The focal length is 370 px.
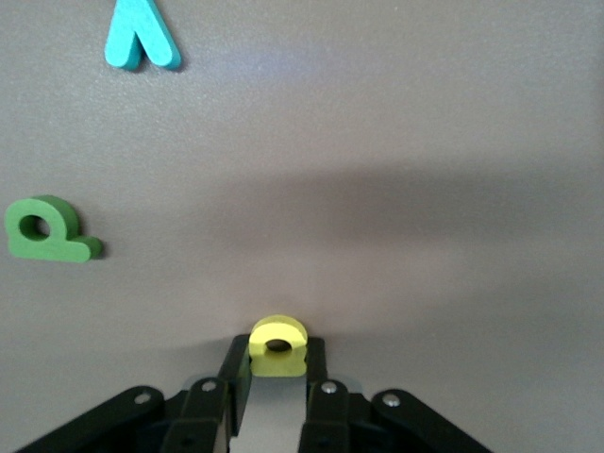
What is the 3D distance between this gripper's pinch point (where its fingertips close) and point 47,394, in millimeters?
107

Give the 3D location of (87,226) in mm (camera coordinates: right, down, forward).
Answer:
(-87, 0, 146)

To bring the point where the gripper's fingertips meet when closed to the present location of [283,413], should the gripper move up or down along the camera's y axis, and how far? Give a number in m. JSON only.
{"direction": "down", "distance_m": 0.025}

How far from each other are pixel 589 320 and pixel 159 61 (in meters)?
0.197

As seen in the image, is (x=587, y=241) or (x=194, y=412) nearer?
(x=194, y=412)

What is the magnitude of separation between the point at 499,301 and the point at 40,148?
193 mm

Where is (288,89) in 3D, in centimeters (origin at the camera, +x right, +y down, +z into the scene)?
(-0.6, -5.1, 13.3)

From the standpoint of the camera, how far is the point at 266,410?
165mm

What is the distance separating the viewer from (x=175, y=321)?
15.5cm

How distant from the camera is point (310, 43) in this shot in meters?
0.129

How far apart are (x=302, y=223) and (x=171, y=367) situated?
88mm

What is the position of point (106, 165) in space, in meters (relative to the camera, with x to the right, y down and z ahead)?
(-0.077, -0.024, 0.140)

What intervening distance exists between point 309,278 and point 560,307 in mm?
105

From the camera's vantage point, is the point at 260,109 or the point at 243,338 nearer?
the point at 260,109

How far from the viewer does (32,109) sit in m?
0.136

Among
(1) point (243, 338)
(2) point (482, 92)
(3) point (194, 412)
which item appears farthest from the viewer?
(1) point (243, 338)

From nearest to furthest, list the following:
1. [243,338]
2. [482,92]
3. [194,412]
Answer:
[194,412] < [482,92] < [243,338]

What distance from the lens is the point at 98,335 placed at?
0.157 metres

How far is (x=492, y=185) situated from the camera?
13.9 centimetres

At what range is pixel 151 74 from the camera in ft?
0.434

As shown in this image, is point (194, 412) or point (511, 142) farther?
point (511, 142)

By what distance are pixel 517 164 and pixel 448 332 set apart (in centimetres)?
7.3

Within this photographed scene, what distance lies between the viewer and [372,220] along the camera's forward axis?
143 mm

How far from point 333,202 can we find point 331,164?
14 mm

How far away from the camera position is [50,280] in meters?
0.152

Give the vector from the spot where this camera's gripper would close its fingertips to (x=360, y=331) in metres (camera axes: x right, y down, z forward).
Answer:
(0.035, -0.016, -0.009)

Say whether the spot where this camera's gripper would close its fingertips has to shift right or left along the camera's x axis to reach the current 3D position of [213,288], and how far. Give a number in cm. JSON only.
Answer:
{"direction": "left", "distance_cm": 2.7}
